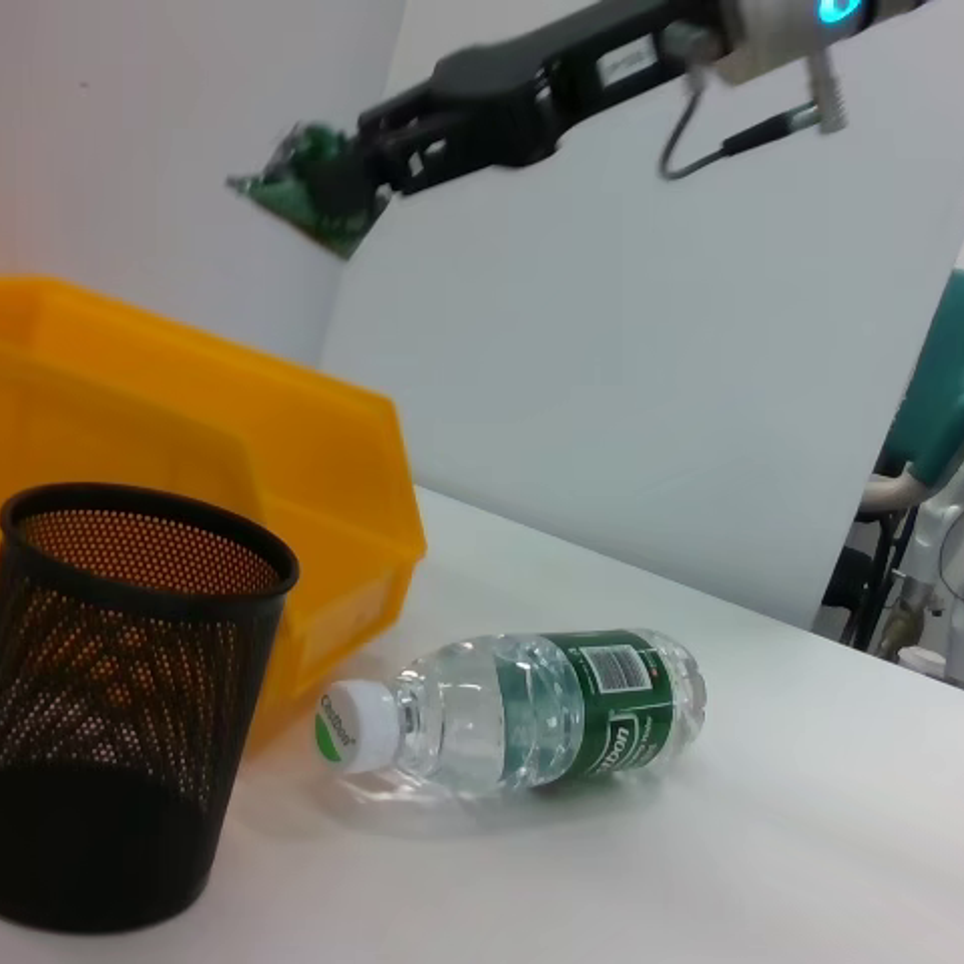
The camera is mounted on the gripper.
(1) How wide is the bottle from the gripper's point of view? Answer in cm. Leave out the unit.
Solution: 6
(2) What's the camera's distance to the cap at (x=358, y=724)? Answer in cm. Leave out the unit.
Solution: 42
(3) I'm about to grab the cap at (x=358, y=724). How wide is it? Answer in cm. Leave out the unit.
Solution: 3
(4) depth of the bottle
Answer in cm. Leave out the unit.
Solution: 45
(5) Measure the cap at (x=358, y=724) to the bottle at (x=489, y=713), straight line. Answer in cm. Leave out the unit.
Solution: 5
